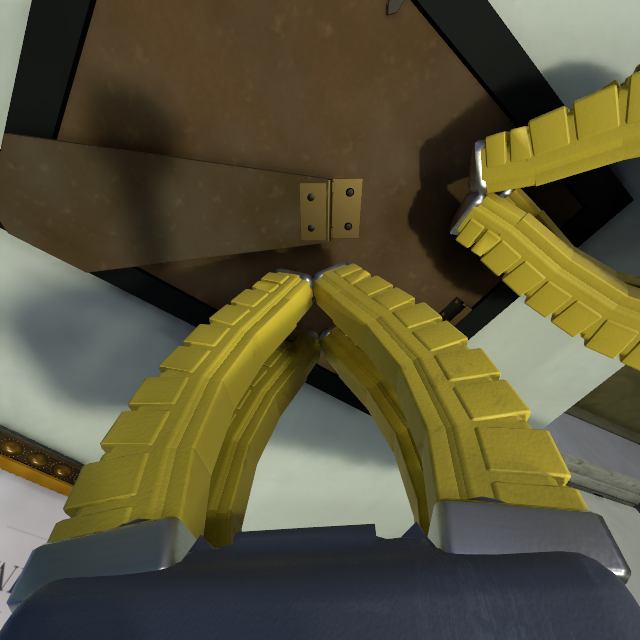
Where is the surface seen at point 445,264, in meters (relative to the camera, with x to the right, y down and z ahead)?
(0.068, -0.030, 0.172)

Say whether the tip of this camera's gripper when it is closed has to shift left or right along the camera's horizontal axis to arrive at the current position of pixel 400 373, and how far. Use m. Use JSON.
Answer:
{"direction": "right", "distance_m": 0.022}

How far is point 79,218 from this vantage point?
145 millimetres

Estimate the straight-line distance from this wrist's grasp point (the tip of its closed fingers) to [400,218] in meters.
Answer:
0.063

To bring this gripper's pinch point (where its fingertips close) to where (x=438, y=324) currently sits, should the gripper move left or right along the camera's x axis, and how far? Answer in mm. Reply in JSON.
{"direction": "right", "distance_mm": 36}

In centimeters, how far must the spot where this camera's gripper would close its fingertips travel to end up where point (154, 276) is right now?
9.1

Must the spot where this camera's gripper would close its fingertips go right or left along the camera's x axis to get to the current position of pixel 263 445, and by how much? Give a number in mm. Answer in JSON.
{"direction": "left", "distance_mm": 19}

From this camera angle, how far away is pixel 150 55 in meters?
0.120

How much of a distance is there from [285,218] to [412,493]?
12.1 centimetres

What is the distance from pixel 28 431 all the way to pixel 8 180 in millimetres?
204

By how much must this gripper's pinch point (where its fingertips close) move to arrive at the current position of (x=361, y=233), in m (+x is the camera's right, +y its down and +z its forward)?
(0.022, -0.040, 0.014)

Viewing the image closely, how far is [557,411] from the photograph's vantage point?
0.263m

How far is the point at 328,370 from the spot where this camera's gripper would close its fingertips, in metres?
0.074

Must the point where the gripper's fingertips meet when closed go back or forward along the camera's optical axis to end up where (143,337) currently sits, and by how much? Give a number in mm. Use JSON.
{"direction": "forward", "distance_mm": 57}

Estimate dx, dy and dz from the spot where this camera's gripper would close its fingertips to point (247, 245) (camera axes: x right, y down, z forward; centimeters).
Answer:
(-3.4, -3.3, 0.9)

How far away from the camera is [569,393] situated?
0.252 meters

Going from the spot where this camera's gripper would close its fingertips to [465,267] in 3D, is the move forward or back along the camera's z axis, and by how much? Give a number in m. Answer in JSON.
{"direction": "forward", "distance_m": 0.027}

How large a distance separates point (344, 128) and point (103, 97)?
0.097 metres

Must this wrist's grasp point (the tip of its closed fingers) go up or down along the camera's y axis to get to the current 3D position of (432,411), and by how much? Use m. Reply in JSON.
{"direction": "down", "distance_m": 0.024}

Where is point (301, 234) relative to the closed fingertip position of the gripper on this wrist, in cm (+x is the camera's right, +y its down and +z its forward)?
(-0.8, -3.8, 0.7)
